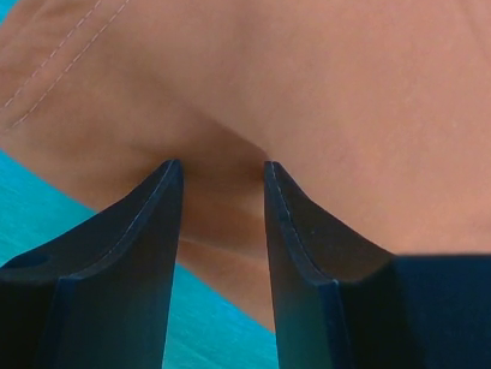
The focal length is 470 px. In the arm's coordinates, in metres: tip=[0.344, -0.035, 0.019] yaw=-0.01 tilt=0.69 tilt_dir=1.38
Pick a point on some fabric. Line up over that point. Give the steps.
Fabric: pixel (359, 1)
Spot straight below the gripper: (219, 169)
Offset right in the image ≈ 0.045 m
Offset up in the image ≈ 0.052 m
Image right, in the arm's axes = (cos(yaw), sin(yaw)) = (cos(-0.01), sin(-0.01)) = (1.000, -0.010)
Image up, in the arm's axes = (-sin(yaw), cos(yaw)) = (0.010, 1.000)
Move = offset right × image right + offset up × image up = 0.045 × (1.000, -0.010) + 0.052 × (0.010, 1.000) = (0.046, 0.052) m
Target = tip + move = (0.344, -0.035) + (0.046, 0.052) = (0.390, 0.017) m
Length of the move = √(0.046² + 0.052²) = 0.069 m
Already lined up (within 0.02 m)? 0.069 ≥ 0.02, so no
